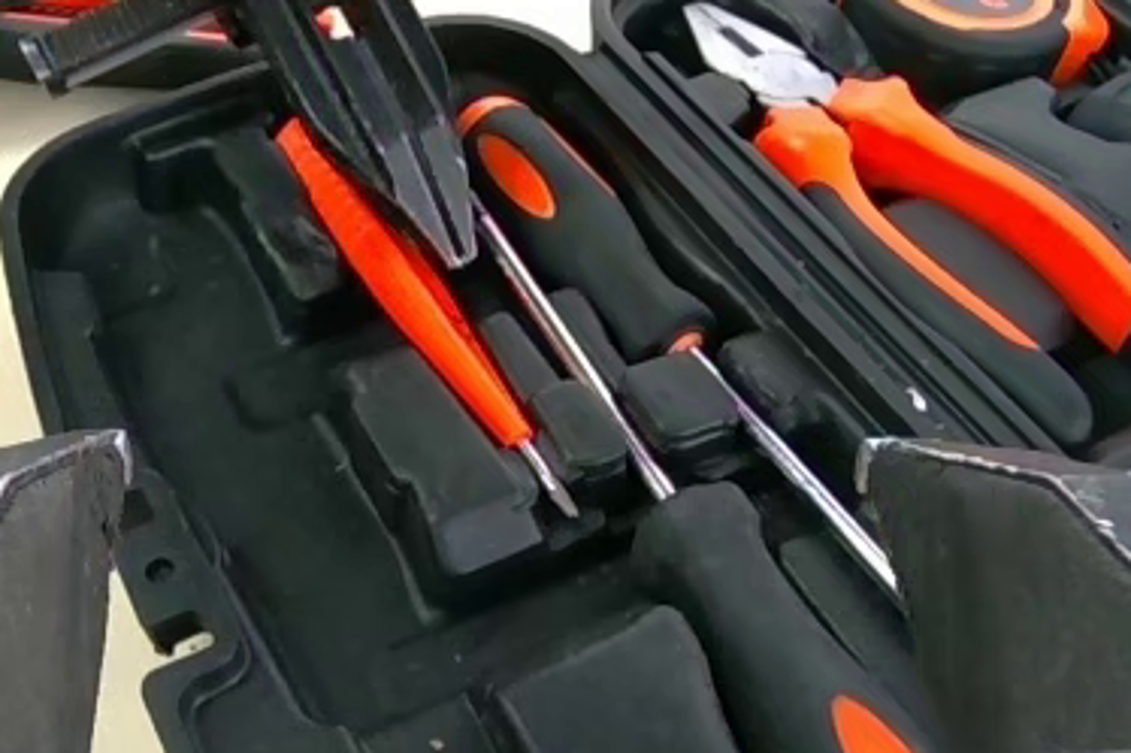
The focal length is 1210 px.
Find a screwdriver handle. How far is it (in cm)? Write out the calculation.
Pixel: (570, 222)
Endpoints: (534, 263), (616, 197)
Size in pixels = sqrt((616 - 534)^2 + (263 - 197)^2) = 105 px
Real size: about 2.3 cm
Distance = focal length * real size / size in pixels = 1210 * 2.3 / 105 = 26.5 cm
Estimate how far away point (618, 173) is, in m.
0.27
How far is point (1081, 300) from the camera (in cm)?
24.3
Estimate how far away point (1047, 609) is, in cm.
7.6
